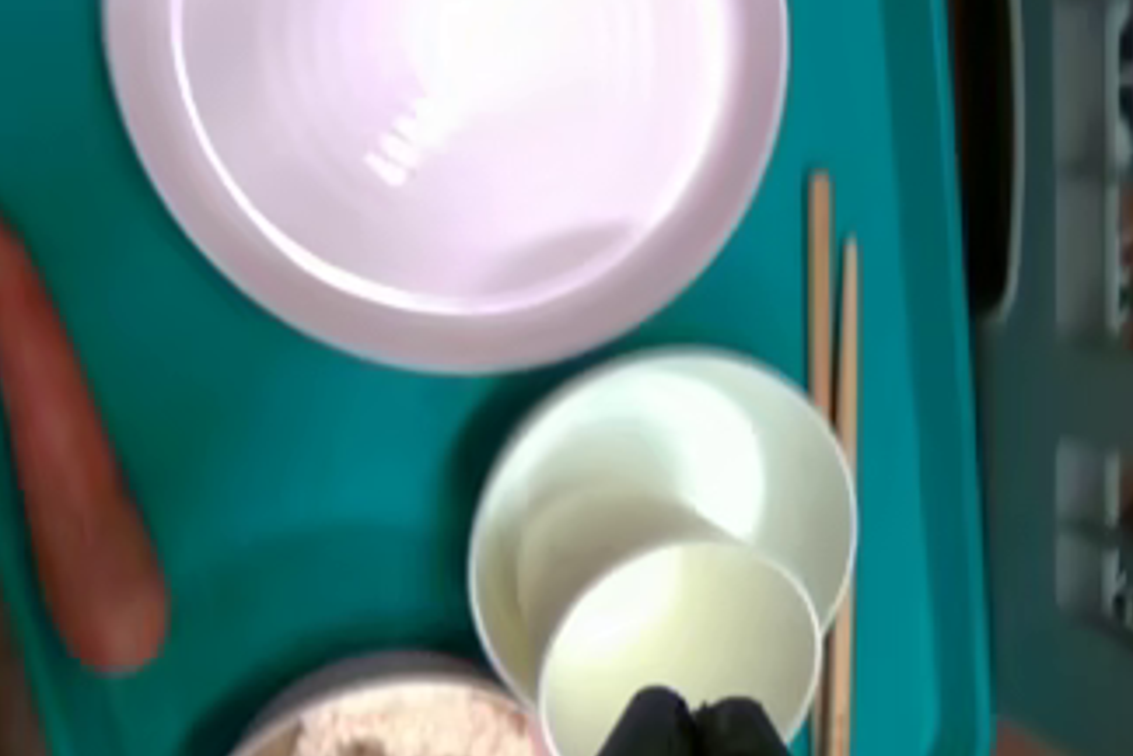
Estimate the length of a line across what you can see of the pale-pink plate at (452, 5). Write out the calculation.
Physical size ≈ 18.5 cm
Edge pixels: (106, 38), (785, 38)
Apparent size = 785 - 106 = 679 px
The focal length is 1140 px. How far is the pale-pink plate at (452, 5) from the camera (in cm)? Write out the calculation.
Depth = focal length × physical size / apparent size = 1140 × 18.5 / 679 = 31.1 cm
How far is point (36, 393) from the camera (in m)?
0.29
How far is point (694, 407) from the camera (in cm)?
33.1
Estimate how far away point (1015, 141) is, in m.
0.37
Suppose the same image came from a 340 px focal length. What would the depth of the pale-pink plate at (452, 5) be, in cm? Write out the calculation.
Depth = focal length × physical size / apparent size = 340 × 18.5 / 679 = 9.3 cm
